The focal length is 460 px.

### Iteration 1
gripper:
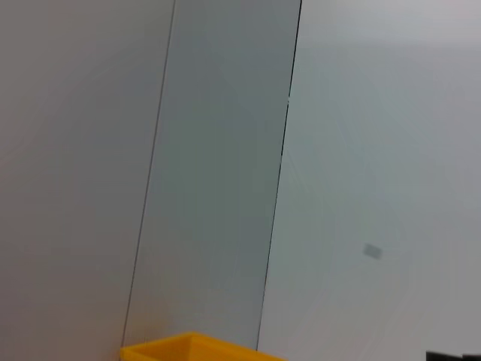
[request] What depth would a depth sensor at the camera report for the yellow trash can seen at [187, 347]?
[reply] About 24.4 inches from the camera.
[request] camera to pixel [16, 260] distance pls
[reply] Depth: 16.4 inches.

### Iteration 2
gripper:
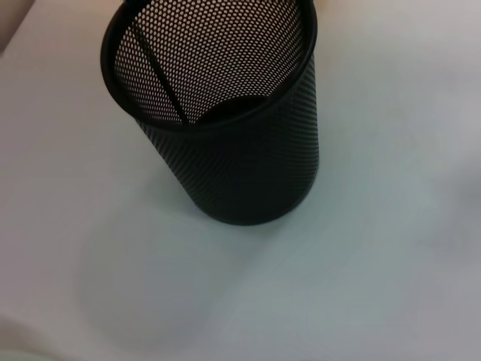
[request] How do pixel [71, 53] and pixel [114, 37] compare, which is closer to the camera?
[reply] Looks like pixel [114, 37].

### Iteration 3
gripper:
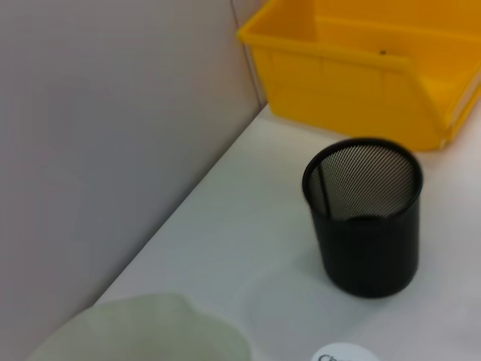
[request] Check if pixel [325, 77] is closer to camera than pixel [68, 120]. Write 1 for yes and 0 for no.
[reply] 0
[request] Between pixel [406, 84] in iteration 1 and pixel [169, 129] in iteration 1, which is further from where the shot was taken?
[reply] Looks like pixel [406, 84] in iteration 1.
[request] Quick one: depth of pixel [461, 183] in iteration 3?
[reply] It's roughly 16.8 inches from the lens.
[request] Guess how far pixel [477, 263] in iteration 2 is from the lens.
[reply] I'd estimate 8.7 inches.
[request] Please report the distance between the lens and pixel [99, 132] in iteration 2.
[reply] Looks like 11.7 inches.
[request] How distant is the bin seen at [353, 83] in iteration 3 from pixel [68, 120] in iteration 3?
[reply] Straight line: 10.1 inches.
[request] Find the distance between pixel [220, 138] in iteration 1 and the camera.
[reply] Pixel [220, 138] in iteration 1 sits about 28.3 inches away.
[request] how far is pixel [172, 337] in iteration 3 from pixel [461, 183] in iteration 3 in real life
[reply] About 11.7 inches, straight-line.
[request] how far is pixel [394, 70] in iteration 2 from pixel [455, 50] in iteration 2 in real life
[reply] 1.4 inches or so.
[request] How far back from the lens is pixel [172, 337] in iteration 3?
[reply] Pixel [172, 337] in iteration 3 sits about 15.7 inches away.
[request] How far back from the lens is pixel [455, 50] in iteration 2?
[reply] The camera is 10.7 inches from pixel [455, 50] in iteration 2.
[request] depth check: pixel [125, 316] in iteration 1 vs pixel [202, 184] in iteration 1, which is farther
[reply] Pixel [202, 184] in iteration 1 is the farther one.
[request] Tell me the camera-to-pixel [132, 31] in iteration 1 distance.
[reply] Roughly 20.7 inches.
